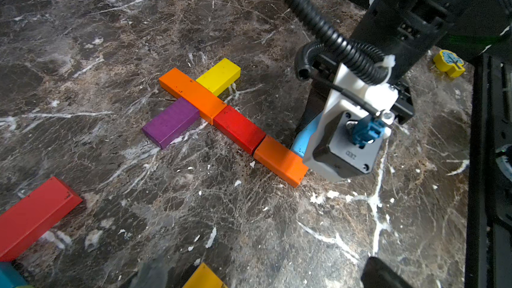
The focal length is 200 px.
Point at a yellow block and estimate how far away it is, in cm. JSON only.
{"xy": [219, 76], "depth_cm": 27.4}
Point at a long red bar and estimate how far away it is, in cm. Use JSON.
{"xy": [28, 217], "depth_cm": 16.6}
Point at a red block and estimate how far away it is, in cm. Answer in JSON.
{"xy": [239, 130], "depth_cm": 24.0}
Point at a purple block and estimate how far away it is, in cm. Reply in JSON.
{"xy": [170, 122], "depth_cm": 23.0}
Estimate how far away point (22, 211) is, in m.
0.17
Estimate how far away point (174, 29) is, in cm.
32.5
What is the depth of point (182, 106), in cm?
24.2
